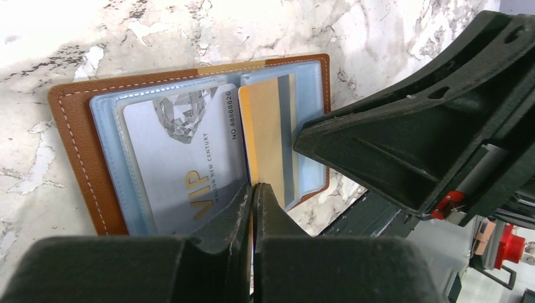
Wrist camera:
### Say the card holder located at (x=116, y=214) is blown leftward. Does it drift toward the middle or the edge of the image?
the edge

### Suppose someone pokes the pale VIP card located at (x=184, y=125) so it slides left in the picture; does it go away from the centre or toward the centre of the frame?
away from the centre

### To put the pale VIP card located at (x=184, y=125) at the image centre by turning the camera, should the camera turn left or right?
left

